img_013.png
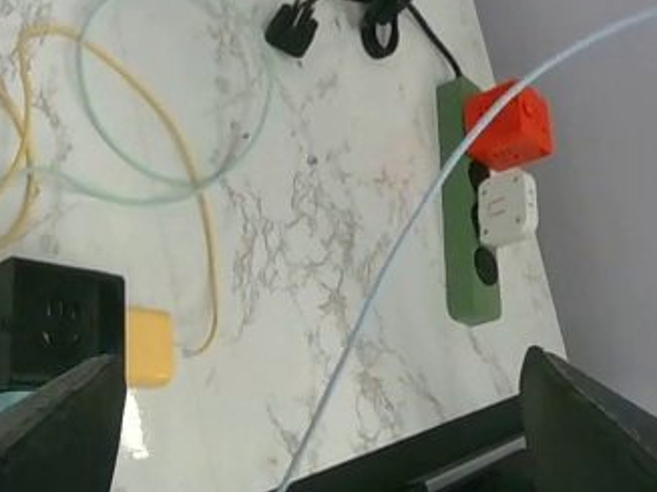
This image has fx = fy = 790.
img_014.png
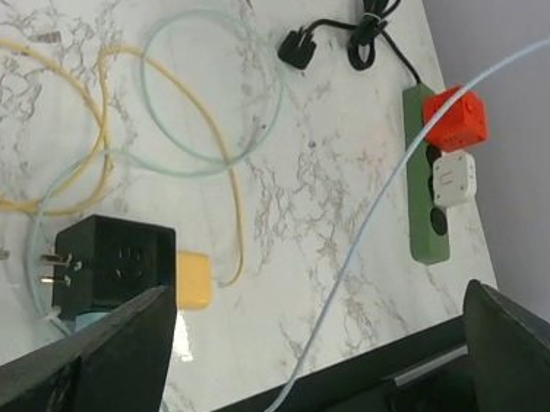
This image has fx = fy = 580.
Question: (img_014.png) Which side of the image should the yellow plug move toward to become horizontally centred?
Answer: right

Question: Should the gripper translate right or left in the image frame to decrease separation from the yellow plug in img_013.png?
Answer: left

